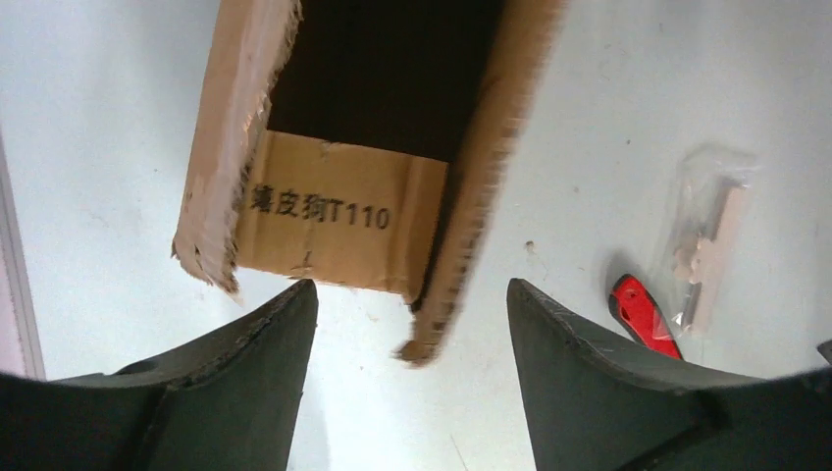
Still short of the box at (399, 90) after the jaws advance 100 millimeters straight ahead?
Yes.
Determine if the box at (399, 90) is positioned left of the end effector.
Yes.
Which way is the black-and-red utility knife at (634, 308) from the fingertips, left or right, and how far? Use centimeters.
20.7 right
